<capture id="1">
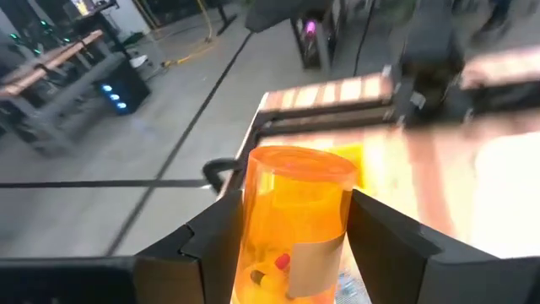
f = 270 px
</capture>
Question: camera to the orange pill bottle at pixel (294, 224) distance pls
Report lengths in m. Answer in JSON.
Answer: {"value_m": 0.09}

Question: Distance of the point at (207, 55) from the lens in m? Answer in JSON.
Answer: {"value_m": 3.97}

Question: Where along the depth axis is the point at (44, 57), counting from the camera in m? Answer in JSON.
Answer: {"value_m": 3.07}

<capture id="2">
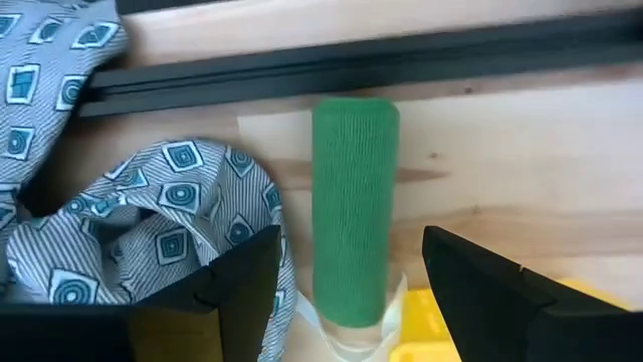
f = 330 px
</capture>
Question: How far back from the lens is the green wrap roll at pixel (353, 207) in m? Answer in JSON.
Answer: {"value_m": 0.14}

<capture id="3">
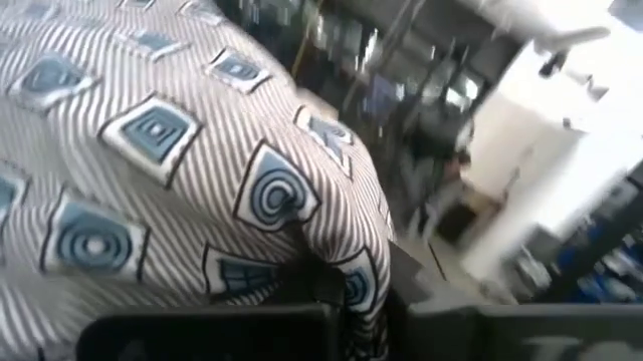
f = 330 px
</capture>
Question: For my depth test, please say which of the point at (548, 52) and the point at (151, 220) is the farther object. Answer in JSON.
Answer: {"value": "point at (548, 52)"}

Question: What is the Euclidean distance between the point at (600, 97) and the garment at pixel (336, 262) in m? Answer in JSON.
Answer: {"value_m": 4.53}

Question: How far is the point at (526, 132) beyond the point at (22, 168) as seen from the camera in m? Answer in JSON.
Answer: {"value_m": 3.64}

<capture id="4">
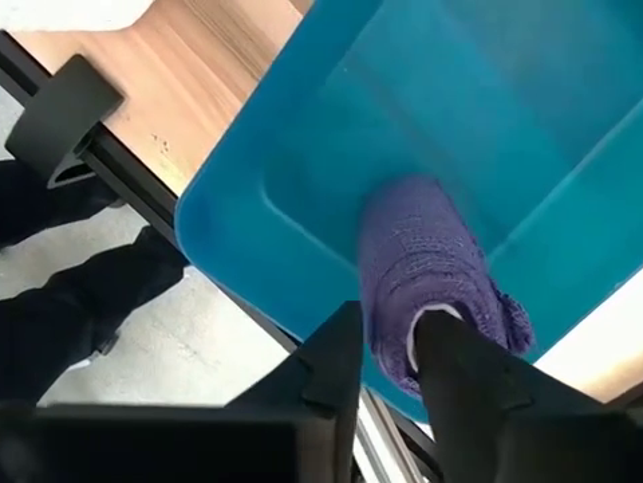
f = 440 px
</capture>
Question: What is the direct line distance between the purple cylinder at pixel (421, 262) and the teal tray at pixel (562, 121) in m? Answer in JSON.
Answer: {"value_m": 0.11}

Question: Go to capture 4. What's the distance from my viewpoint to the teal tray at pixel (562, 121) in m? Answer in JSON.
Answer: {"value_m": 0.18}

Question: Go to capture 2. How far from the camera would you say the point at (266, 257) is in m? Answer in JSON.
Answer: {"value_m": 0.08}

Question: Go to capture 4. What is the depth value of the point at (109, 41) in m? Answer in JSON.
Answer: {"value_m": 0.19}

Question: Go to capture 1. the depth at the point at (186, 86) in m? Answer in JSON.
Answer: {"value_m": 3.42}

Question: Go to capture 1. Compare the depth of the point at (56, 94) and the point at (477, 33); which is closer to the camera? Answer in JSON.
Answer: {"value": "point at (477, 33)"}

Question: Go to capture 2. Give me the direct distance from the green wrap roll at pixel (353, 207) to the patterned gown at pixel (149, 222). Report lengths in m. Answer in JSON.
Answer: {"value_m": 0.10}

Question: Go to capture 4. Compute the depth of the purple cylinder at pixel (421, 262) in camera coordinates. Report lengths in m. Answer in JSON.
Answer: {"value_m": 0.11}

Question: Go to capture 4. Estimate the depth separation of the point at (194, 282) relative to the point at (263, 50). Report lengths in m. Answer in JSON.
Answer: {"value_m": 0.97}

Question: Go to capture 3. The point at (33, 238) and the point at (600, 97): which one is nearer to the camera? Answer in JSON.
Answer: {"value": "point at (33, 238)"}

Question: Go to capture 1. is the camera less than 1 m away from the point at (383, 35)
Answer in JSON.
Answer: {"value": false}

